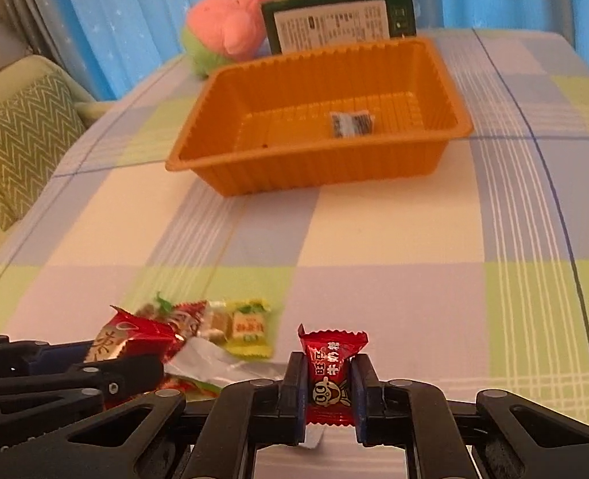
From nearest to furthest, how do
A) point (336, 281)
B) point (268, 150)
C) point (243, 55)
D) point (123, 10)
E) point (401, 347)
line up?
point (401, 347) < point (336, 281) < point (268, 150) < point (243, 55) < point (123, 10)

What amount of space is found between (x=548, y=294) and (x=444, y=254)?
0.285 feet

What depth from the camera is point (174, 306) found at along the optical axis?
326mm

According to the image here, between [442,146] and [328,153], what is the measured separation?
10.0cm

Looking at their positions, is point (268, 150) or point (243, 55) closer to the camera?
point (268, 150)

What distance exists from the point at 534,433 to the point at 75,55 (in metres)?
1.685

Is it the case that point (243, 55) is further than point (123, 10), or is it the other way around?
point (123, 10)

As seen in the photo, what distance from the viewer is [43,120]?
1154 millimetres

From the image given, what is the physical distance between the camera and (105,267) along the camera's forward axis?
39.8 centimetres

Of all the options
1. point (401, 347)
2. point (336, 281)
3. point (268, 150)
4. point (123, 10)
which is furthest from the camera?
point (123, 10)

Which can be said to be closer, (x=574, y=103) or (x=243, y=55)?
(x=574, y=103)

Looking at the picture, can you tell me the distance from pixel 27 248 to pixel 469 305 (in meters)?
0.489

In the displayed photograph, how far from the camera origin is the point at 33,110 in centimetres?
112.4

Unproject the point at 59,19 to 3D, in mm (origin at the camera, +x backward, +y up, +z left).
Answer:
(-1226, 787, 849)

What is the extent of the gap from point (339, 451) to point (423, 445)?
7.23 inches

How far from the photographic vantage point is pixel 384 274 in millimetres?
318

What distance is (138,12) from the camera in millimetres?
1141

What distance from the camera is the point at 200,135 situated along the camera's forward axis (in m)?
0.434

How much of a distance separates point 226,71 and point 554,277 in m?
0.434

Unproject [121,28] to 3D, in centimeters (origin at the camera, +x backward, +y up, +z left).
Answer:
(-120.8, 69.0, 57.3)

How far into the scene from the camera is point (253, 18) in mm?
637

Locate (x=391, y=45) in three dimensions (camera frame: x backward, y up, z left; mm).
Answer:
(-464, 230, -111)

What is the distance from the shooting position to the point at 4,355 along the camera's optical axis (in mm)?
170
